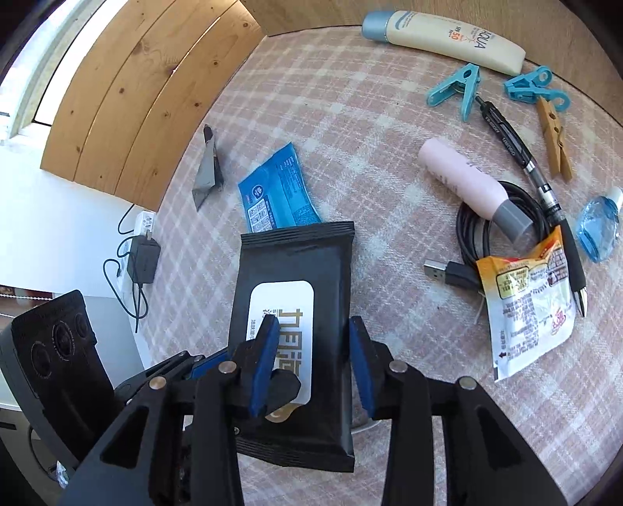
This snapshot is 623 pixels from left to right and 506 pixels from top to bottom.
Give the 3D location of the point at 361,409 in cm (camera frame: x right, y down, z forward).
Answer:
(3.1, 9.3, 12.6)

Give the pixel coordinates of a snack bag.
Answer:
(526, 296)

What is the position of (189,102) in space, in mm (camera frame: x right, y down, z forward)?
(-188, -239, 272)

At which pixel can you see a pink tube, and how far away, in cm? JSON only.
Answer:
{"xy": [467, 175], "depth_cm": 9.0}

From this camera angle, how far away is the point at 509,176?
95 mm

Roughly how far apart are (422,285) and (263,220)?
5.01 inches

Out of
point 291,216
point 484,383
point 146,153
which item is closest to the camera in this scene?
point 484,383

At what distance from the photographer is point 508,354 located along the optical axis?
73 millimetres

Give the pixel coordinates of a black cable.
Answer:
(465, 228)

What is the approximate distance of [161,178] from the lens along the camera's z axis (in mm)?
315

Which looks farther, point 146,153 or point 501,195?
point 146,153

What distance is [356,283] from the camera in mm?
141

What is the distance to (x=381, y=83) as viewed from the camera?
0.475ft

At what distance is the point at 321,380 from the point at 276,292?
5.4 cm

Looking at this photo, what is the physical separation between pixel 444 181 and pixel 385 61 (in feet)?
0.437

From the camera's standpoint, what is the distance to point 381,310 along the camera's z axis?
13.0 centimetres

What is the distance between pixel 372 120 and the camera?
14.6 cm

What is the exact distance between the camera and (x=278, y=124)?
19.9cm

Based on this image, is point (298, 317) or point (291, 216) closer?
point (298, 317)

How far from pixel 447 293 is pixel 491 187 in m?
0.059
